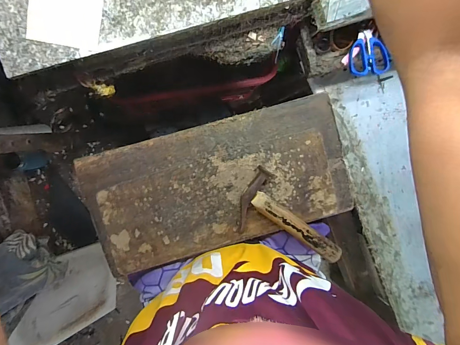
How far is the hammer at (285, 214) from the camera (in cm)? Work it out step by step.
Edge pixels: (256, 168), (339, 259)
Physical size across the view: about 24.3 cm
Size in pixels = sqrt((339 - 256)^2 + (259 - 168)^2) = 123 px
Focal length: about 280 px
Depth = focal length * physical size / size in pixels = 280 * 24.3 / 123 = 55.3 cm
